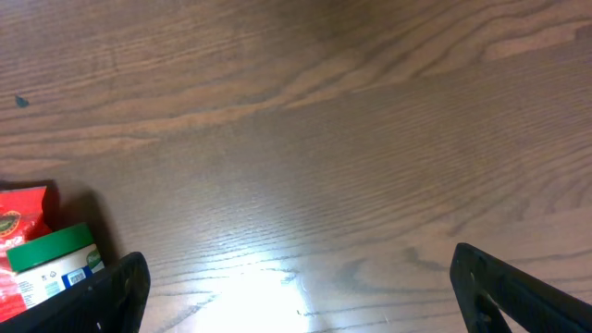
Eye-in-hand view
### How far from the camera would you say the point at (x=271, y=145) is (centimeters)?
32.7

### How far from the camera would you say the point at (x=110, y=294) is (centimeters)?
7.7

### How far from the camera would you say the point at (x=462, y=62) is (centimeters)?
32.3

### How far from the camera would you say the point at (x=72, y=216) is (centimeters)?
33.1

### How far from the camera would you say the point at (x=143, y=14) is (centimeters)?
32.2

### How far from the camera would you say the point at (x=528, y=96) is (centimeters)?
32.4

